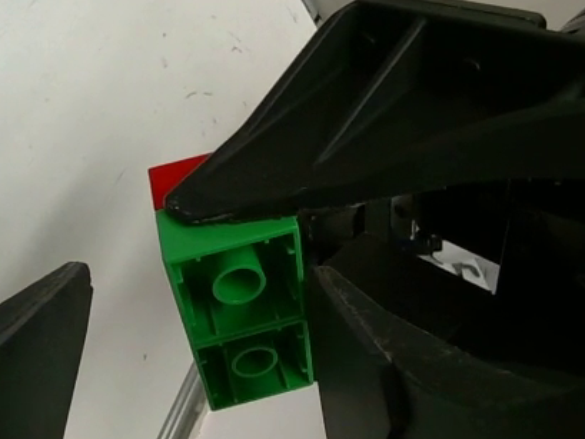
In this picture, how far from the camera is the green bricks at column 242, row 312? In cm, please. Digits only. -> 14.8
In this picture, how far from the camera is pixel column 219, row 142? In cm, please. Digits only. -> 52.8
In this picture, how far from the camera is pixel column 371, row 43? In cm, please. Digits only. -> 15.8
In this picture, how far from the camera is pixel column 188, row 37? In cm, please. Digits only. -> 50.2
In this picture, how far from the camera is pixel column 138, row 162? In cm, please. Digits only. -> 44.4
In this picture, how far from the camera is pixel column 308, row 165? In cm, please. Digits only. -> 13.3
